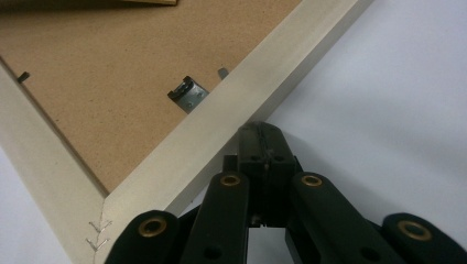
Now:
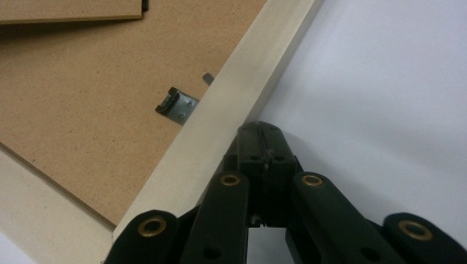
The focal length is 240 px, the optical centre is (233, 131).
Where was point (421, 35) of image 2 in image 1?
out of view
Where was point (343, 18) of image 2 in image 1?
out of view
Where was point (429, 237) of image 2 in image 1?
on the gripper
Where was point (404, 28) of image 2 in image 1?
out of view
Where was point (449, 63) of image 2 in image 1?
out of view
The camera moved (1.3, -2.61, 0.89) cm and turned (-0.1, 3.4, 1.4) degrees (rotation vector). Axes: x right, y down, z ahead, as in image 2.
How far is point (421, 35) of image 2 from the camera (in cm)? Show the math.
Same point in image 1: out of view, so can't triangulate
Estimated depth: about 13.1 cm
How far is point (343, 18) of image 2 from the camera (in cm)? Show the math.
Same point in image 1: out of view, so can't triangulate
Estimated depth: about 14.2 cm
